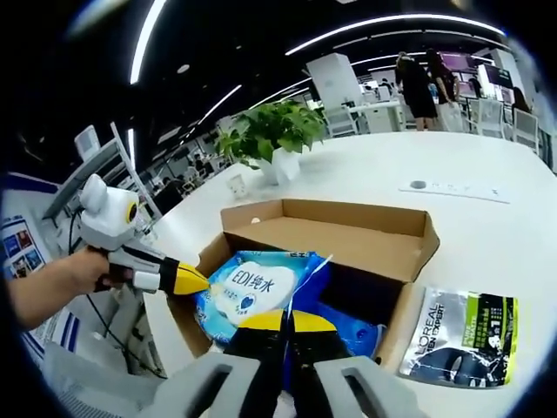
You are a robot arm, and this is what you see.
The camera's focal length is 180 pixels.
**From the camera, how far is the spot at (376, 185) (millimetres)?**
Maybe 409 mm.

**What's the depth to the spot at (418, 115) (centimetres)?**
Roughly 166.7 cm.

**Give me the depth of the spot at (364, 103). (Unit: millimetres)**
The camera is 4034 mm from the spot at (364, 103).

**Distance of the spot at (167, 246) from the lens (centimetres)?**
The spot at (167, 246) sits about 66.3 cm away.

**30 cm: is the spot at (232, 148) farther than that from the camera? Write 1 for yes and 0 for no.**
1

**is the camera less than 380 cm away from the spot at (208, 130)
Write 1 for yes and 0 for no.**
0

